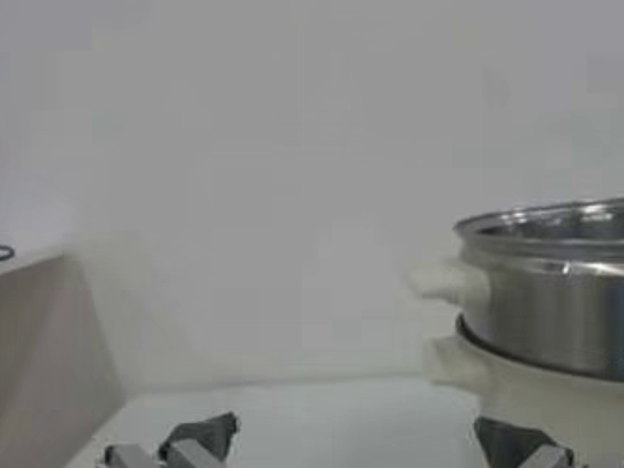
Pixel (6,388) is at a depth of 32.9 inches.
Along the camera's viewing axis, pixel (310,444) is 24.0 inches out.
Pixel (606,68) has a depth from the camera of 27.7 inches.
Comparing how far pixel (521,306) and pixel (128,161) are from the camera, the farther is pixel (128,161).
